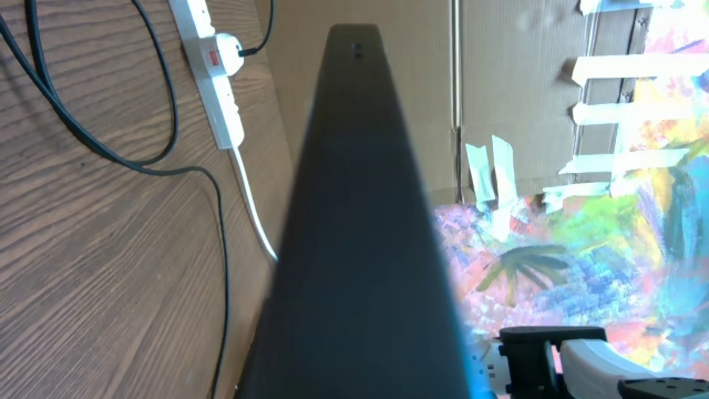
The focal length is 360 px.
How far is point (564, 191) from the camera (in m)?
1.033
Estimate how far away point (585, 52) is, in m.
0.856
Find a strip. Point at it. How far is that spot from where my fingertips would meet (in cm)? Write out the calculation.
Where the fingertips would meet: at (351, 327), depth ≈ 9.5 cm
Strip: at (658, 159), depth ≈ 98.4 cm
Forward = object depth - fingertip depth = 98.4 - 9.5 = 88.9 cm
Right of the fingertips ≈ 83.9 cm
Down from the fingertips ≈ -14.7 cm
Total distance = sqrt(forward^2 + right^2 + down^2) = sqrt(88.9^2 + 83.9^2 + (-14.7)^2) = 123.1 cm
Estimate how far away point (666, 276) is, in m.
1.179
